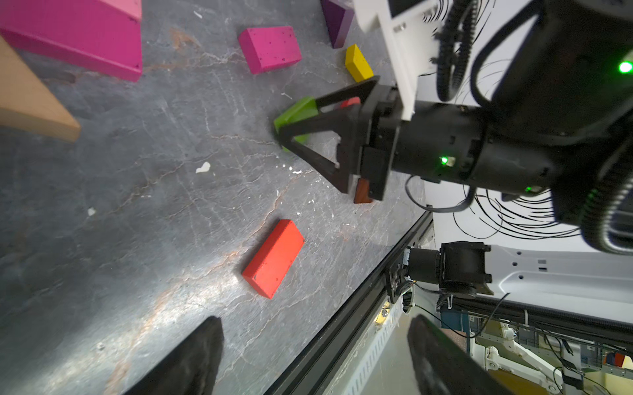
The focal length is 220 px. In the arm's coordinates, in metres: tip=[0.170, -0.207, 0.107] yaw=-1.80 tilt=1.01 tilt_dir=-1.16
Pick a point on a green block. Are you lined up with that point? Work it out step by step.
Green block: at (297, 113)
Where the gripper would land if it went straight down: (203, 281)
Gap right in the image ≈ 0.078 m
Gap up in the image ≈ 0.136 m
Image right, in the arm's axes = (cos(yaw), sin(yaw)) = (cos(-1.80), sin(-1.80)) = (-0.227, -0.974)
Image up, in the arm's axes = (-sin(yaw), cos(yaw)) = (0.974, -0.227)
Move = gap right * image right + gap up * image up = 0.078 * (-0.227, -0.974) + 0.136 * (0.974, -0.227) = (0.115, -0.107) m
New position = tip + move = (0.170, -0.207) + (0.115, -0.107) = (0.285, -0.314) m
Distance to move = sqrt(0.115^2 + (-0.107)^2) = 0.157 m
Lined up (within 0.02 m)? 0.157 >= 0.02, so no
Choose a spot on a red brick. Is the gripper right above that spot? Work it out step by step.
Red brick: at (274, 257)
Where the gripper would land if it went straight down: (203, 281)
Gap right in the image ≈ 0.052 m
Gap up in the image ≈ 0.009 m
Image right, in the arm's axes = (cos(yaw), sin(yaw)) = (cos(-1.80), sin(-1.80)) = (-0.227, -0.974)
Image up, in the arm's axes = (-sin(yaw), cos(yaw)) = (0.974, -0.227)
Move = gap right * image right + gap up * image up = 0.052 * (-0.227, -0.974) + 0.009 * (0.974, -0.227) = (-0.003, -0.053) m
New position = tip + move = (0.170, -0.207) + (-0.003, -0.053) = (0.167, -0.260) m
Distance to move = sqrt((-0.003)^2 + (-0.053)^2) = 0.053 m
Lined up (within 0.02 m)? 0.053 >= 0.02, so no
